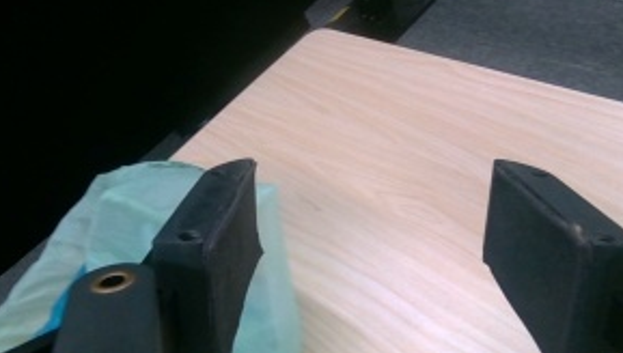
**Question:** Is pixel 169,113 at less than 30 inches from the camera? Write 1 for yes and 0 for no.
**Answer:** 0

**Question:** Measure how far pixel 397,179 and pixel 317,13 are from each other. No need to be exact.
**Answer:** 57 inches

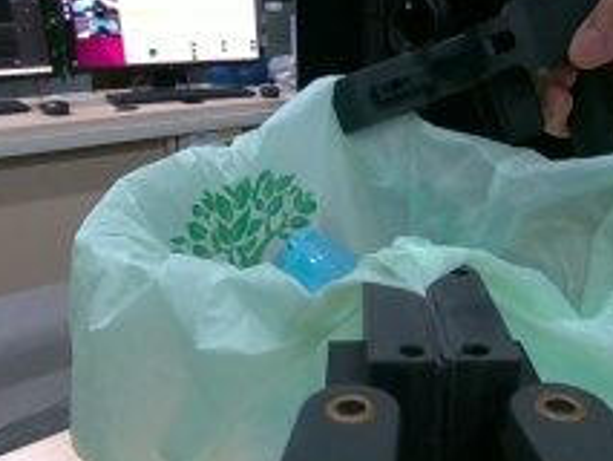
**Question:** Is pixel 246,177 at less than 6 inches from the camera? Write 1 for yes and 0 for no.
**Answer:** 0

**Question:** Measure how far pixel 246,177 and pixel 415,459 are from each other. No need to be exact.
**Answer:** 7 inches

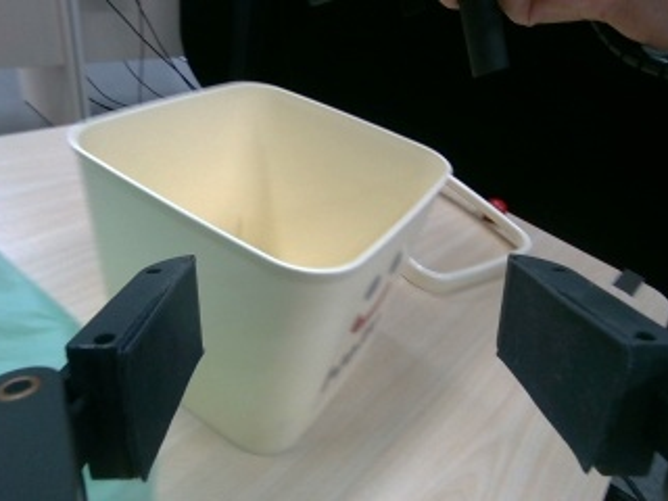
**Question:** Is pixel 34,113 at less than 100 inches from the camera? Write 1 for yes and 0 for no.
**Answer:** 1

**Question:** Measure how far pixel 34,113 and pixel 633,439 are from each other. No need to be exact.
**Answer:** 90 inches

